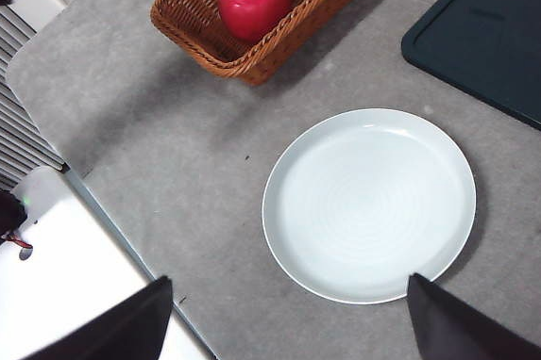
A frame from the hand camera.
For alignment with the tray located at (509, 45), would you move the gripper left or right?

right

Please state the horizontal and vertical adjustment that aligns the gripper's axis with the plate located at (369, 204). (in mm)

right 72 mm, then down 83 mm

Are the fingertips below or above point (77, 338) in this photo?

above

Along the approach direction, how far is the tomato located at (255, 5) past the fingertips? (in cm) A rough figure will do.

about 40 cm

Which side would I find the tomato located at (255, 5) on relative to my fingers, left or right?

left

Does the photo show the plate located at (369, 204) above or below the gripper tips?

above

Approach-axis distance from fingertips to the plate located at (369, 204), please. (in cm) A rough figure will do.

about 25 cm

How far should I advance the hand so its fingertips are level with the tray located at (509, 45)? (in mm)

about 321 mm

